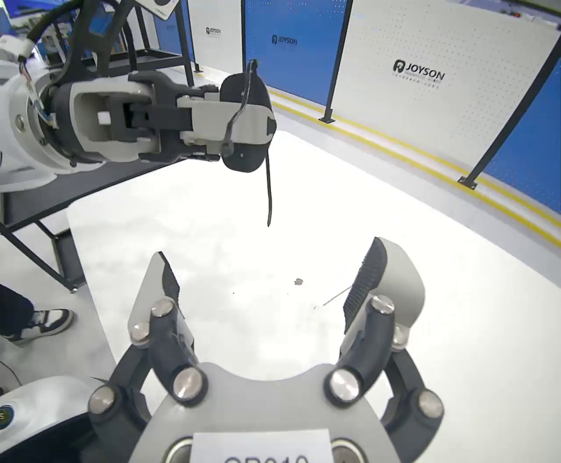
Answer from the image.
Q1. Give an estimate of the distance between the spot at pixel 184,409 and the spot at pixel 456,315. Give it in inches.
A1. 14.9in

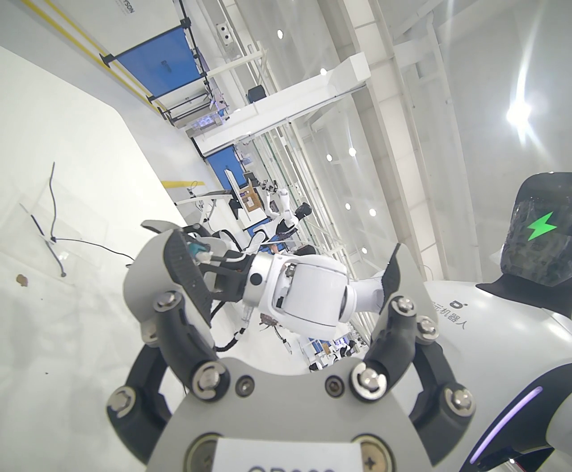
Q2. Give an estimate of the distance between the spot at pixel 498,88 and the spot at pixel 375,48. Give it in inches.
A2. 75.9in

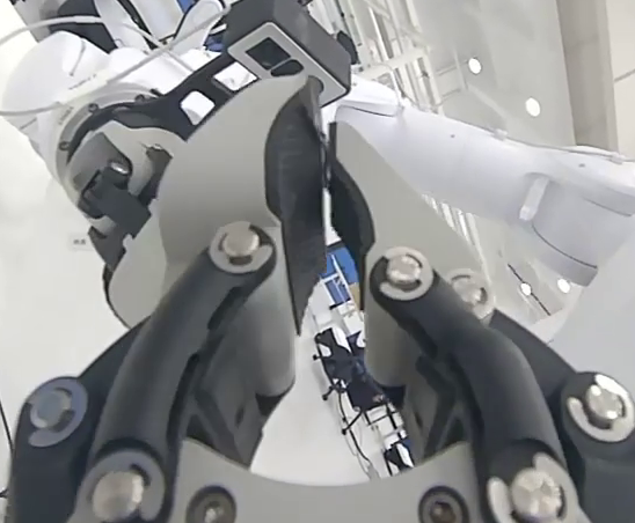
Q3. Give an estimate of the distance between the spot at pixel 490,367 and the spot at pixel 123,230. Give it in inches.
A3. 7.0in

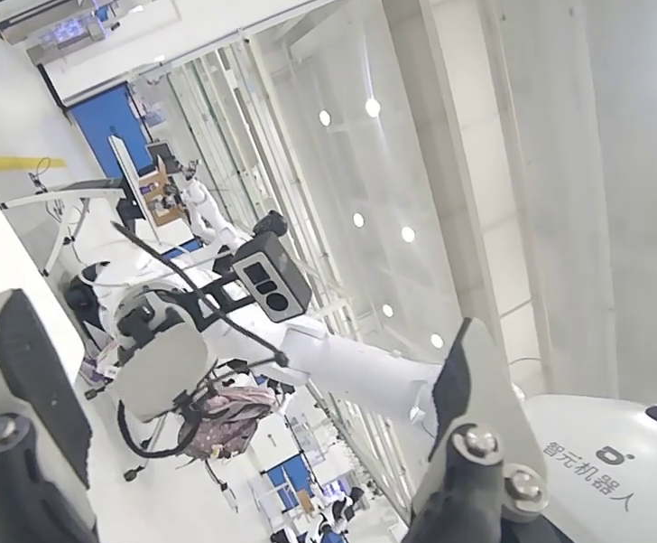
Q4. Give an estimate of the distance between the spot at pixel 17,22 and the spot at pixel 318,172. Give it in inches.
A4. 156.6in

